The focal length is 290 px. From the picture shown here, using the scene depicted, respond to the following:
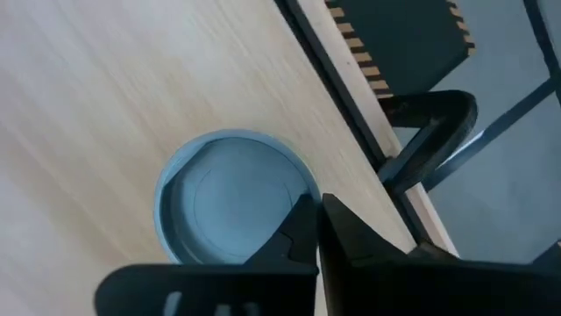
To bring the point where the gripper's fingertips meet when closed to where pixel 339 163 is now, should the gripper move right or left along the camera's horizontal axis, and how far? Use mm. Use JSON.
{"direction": "right", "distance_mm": 21}

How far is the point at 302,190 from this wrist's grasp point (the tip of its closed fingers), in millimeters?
11

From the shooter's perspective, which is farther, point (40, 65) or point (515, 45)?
point (515, 45)

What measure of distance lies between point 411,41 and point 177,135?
1.184 metres

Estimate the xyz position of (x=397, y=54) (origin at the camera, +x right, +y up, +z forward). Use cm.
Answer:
(43.5, 40.1, 107.9)

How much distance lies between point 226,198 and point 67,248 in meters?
0.080

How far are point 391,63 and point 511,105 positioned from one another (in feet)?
2.237

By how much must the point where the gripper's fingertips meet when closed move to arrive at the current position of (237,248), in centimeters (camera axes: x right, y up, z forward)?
(-3.0, -2.0, 1.4)

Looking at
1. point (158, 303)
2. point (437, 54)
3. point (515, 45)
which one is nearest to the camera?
point (158, 303)

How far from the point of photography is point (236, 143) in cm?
11.6

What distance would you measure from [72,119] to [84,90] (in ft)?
0.045

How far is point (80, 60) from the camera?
122 millimetres

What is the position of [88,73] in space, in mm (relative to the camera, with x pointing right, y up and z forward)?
(-85, 38, 123)

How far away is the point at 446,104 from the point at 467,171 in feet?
4.206

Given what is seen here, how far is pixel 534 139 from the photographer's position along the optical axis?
1.329m

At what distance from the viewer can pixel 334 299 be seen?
0.077 metres

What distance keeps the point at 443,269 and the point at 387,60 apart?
1168 mm

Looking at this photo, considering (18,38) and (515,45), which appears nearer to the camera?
(18,38)

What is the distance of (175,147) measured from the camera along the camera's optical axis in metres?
0.136

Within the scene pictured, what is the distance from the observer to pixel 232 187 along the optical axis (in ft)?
0.391

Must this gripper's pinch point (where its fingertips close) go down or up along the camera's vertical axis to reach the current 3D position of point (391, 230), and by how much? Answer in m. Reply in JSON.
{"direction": "down", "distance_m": 0.024}

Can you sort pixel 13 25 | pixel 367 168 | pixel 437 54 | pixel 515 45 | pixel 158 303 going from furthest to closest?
pixel 515 45, pixel 437 54, pixel 367 168, pixel 13 25, pixel 158 303

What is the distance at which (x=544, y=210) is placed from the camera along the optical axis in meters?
1.411

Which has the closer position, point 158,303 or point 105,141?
point 158,303

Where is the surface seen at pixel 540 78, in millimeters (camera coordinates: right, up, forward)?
(1199, 381, 1315)

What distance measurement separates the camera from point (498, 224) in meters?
1.352

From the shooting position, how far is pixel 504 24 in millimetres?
1236
